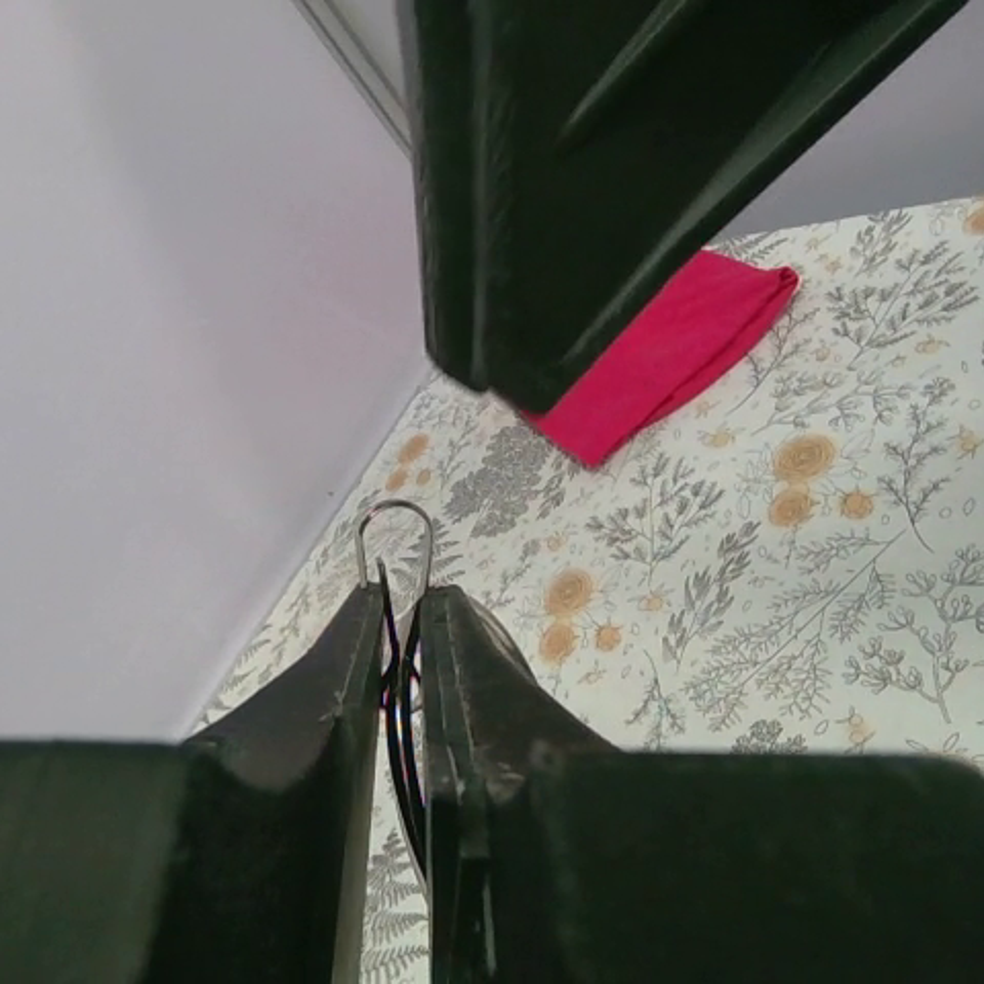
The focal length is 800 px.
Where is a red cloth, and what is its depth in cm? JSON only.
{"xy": [716, 308], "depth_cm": 64.8}
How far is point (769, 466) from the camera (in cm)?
53.7
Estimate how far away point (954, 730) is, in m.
0.375
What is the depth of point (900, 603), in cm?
42.6
